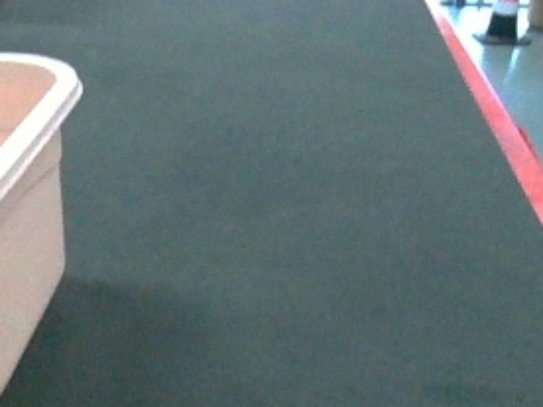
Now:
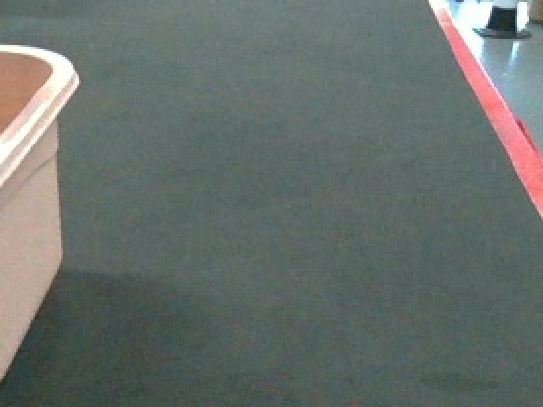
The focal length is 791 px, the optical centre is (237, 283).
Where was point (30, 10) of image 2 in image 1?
[31, 17]
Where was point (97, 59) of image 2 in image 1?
[99, 67]
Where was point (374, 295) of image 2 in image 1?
[377, 304]
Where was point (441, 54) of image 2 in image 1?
[442, 61]
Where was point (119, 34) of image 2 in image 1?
[120, 41]
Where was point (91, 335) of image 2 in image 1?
[93, 344]
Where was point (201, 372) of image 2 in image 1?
[203, 382]
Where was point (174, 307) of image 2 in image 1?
[175, 316]
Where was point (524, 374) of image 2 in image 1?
[527, 384]
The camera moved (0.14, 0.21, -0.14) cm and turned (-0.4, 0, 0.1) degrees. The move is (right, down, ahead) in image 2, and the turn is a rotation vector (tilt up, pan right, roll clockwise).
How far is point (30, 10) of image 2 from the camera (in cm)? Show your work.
Match in image 1: (31, 17)
Lens distortion: small
Corrected for the turn = (31, 17) rotated by (0.4, 0, -0.1) degrees = (30, 11)
Disparity in y = 11 - 10 = 1 px, too small to triangulate
Estimated depth ≈ 125.6 cm
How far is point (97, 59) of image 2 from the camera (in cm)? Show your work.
Match in image 1: (99, 67)
Lens distortion: small
Corrected for the turn = (99, 67) rotated by (0.4, 0, -0.1) degrees = (98, 61)
Disparity in y = 61 - 59 = 2 px, too small to triangulate
Estimated depth ≈ 102.8 cm
